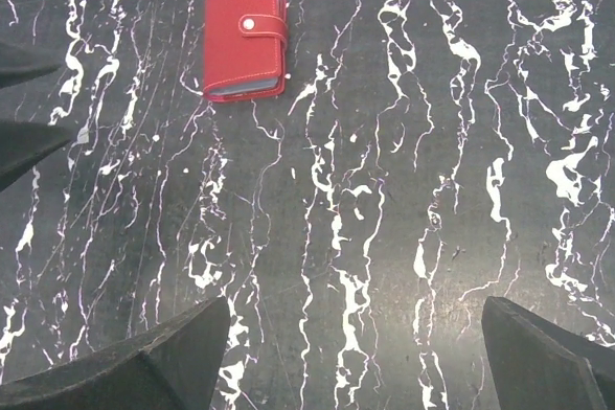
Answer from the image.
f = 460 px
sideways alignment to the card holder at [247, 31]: Left by 3.5 inches.
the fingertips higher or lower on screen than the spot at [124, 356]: Higher.
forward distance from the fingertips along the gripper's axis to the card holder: 12.6 inches.
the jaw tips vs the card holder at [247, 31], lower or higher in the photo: Lower.
